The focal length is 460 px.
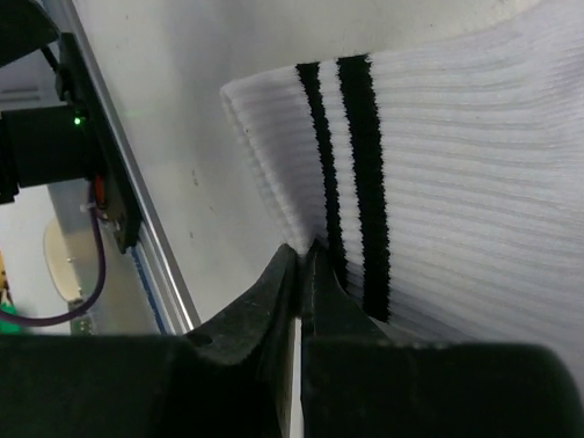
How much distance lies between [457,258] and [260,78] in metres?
0.072

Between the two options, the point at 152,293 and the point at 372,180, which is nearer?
the point at 372,180

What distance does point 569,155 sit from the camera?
0.245ft

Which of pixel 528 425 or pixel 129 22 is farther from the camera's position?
pixel 129 22

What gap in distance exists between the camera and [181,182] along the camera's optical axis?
0.262 m

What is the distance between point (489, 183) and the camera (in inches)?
3.52

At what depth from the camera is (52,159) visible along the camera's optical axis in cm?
36.6

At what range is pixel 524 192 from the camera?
0.084 meters

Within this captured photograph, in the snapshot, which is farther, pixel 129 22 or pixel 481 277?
pixel 129 22

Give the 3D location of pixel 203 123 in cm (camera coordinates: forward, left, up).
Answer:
(21.5, 4.1, 4.5)

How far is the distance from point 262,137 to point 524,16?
7.5cm

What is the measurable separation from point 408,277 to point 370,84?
0.049 metres

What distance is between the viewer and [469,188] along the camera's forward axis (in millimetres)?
93

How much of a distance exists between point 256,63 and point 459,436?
0.151m

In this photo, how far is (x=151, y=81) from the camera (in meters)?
0.266

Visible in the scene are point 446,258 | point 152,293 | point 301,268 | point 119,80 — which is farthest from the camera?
point 152,293

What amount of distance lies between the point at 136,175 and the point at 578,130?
313mm

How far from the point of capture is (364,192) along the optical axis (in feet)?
0.392

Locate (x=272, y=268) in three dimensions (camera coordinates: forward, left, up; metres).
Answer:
(0.121, 0.005, -0.013)

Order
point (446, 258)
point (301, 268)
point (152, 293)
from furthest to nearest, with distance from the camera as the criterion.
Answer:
point (152, 293), point (301, 268), point (446, 258)

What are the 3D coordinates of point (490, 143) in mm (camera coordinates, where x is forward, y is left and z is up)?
(87, -39, 15)

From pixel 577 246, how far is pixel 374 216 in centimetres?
5.1

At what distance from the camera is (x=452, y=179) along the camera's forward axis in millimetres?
97
